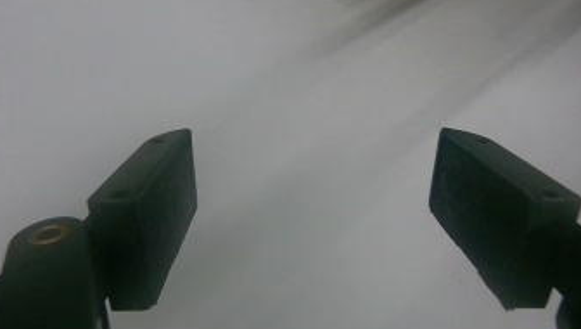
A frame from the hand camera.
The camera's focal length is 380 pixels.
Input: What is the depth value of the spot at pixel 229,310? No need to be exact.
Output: Roughly 17 cm.
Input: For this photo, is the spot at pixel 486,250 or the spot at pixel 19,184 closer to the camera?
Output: The spot at pixel 486,250.
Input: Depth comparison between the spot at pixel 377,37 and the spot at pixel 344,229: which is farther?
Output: The spot at pixel 377,37.
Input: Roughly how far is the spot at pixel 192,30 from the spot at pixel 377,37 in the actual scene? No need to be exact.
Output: Roughly 12 cm.
